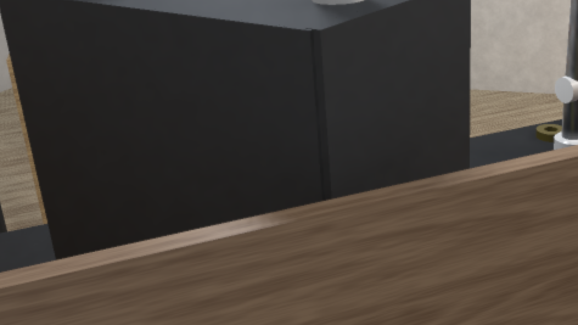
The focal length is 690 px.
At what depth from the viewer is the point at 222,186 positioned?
2.126ft

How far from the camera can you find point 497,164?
0.54 metres

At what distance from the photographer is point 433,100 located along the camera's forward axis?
2.171 ft

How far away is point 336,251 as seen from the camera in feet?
1.67

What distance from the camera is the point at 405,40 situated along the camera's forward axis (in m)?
0.60

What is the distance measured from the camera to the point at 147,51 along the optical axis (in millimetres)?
649

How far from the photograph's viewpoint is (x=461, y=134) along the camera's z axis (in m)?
0.72

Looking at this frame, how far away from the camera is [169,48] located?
626 mm
